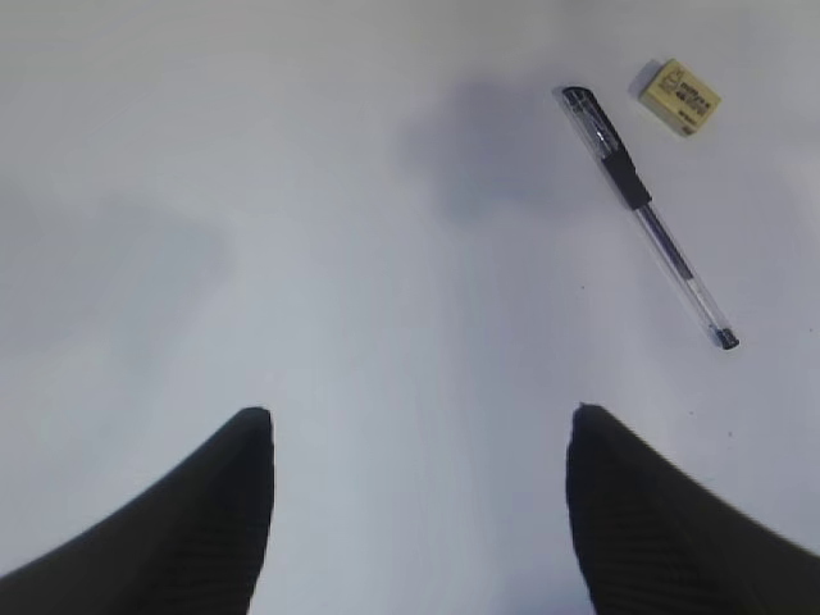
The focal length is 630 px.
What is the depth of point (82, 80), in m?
0.29
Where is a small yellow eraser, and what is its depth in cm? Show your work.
Position in the image: (675, 95)
Edges: (655, 77), (705, 121)
Size in pixels = √((705 - 655)² + (121 - 77)²) = 67 px
True size ≈ 3.2 cm
Distance from the camera = focal length · true size / size in pixels = 630 · 3.2 / 67 = 30.1 cm
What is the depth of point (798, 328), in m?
0.32
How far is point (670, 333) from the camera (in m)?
0.32
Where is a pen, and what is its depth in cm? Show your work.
Position in the image: (587, 114)
Edges: (572, 87), (729, 348)
Size in pixels = √((729 - 572)² + (348 - 87)²) = 305 px
True size ≈ 15.0 cm
Distance from the camera = focal length · true size / size in pixels = 630 · 15.0 / 305 = 31.0 cm
